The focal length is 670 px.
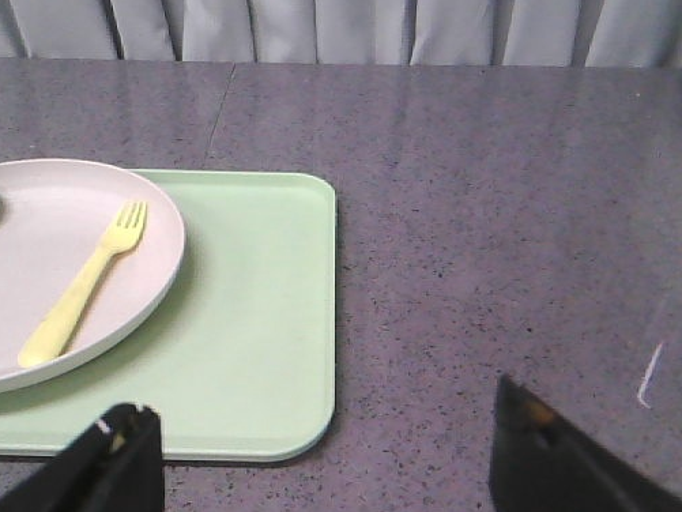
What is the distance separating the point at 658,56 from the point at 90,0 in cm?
59.4

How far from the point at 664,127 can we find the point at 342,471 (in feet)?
1.54

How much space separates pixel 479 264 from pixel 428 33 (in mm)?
336

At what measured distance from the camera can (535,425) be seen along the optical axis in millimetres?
99

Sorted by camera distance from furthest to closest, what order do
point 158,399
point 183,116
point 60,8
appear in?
1. point 60,8
2. point 183,116
3. point 158,399

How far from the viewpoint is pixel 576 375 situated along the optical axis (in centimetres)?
38.9

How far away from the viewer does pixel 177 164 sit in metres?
0.56

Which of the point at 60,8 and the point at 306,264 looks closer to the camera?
the point at 306,264

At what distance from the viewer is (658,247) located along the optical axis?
485 millimetres

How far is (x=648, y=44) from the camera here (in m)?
0.72

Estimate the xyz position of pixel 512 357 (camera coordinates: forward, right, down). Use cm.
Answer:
(39.7, 10.0, 5.9)

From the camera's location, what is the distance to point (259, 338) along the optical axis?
0.40 meters

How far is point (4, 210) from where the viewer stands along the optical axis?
492mm

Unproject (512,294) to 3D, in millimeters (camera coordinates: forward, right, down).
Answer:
(440, 111, 25)

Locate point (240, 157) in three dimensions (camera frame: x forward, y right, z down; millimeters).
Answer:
(571, -86, -84)

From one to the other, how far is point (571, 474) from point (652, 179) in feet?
1.73

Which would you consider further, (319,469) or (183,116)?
(183,116)

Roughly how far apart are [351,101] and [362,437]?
1.295 ft

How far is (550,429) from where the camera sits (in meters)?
0.10

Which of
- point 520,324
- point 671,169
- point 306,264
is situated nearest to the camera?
point 520,324

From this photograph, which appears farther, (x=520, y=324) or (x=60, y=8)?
(x=60, y=8)

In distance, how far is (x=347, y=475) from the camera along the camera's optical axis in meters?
0.33

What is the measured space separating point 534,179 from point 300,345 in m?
0.27
